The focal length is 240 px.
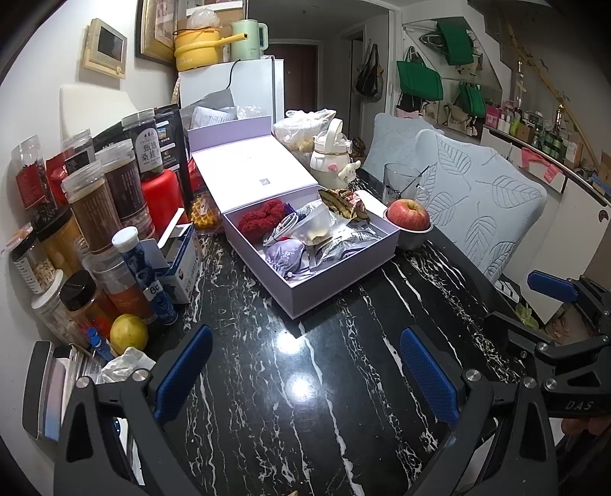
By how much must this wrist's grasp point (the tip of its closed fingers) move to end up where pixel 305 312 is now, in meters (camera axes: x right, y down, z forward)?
(0.002, 0.038, 0.179)

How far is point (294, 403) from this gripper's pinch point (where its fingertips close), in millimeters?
145

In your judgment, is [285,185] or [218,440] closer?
[218,440]

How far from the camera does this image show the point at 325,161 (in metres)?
0.50

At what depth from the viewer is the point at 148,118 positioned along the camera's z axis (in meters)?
0.25

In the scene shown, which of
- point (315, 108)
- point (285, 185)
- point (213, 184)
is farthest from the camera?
point (315, 108)

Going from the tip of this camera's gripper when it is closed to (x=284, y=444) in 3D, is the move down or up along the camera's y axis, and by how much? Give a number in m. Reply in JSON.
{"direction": "down", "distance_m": 0.149}

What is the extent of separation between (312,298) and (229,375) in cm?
14.2

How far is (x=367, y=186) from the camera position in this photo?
644 mm

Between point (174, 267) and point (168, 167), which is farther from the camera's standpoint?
point (168, 167)

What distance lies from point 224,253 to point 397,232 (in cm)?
30.1

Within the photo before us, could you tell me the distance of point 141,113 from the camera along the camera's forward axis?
9.36 inches

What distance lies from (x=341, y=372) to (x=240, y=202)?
33.7 centimetres

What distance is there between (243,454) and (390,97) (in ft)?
7.54

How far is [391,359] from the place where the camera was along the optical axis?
0.825 feet

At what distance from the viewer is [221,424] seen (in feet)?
0.62

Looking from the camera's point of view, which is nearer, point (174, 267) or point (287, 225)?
point (174, 267)

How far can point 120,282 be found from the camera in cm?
22.7

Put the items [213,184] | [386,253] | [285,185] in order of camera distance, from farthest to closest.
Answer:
[285,185] > [213,184] > [386,253]

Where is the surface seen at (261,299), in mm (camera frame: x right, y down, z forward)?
(-61, 59, 326)

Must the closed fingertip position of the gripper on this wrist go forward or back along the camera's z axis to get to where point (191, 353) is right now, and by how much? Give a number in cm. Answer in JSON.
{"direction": "back", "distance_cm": 4.4}

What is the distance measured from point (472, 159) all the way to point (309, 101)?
3725 mm

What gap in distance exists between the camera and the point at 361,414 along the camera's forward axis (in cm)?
20.1

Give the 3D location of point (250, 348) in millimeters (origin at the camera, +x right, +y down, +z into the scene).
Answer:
(-65, 110, 265)

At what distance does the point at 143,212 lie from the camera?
27.4cm

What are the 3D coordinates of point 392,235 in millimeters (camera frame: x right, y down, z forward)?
(142, -37, 358)

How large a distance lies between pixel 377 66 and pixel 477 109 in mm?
1108
